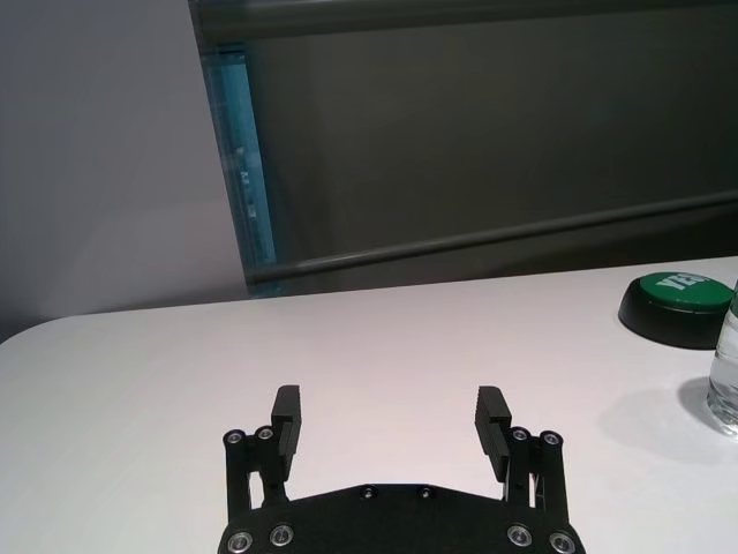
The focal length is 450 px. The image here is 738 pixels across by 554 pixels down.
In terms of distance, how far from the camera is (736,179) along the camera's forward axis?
32.14 inches

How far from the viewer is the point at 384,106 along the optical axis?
2.039 feet

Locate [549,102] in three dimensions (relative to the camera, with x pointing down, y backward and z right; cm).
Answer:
(-26.9, -69.4, 28.5)

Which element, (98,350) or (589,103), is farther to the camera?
(589,103)

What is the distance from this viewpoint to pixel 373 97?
61.5 cm

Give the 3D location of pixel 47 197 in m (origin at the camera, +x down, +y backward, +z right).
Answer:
(-0.083, -0.473, -0.335)

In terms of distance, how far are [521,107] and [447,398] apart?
0.531 metres

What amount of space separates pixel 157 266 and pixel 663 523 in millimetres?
516

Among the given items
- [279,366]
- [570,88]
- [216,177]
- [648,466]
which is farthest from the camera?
[570,88]

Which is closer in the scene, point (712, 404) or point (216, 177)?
point (712, 404)

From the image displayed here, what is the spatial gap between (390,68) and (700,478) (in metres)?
0.559

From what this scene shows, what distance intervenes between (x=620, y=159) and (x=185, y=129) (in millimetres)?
684

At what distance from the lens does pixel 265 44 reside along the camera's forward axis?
55.4 cm

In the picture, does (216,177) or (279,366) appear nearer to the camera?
(279,366)

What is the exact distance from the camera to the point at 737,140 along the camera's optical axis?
30.72 inches

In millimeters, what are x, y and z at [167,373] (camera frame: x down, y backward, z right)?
(84, -389, -171)

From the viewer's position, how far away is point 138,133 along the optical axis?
469 mm

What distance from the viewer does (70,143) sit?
45.7cm

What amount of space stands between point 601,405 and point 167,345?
0.376 meters

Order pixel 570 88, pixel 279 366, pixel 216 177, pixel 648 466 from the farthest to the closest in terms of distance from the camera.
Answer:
pixel 570 88 → pixel 216 177 → pixel 279 366 → pixel 648 466

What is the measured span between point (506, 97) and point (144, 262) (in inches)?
21.73

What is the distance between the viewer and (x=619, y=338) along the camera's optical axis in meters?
0.373

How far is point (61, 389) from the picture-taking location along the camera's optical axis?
0.380 metres
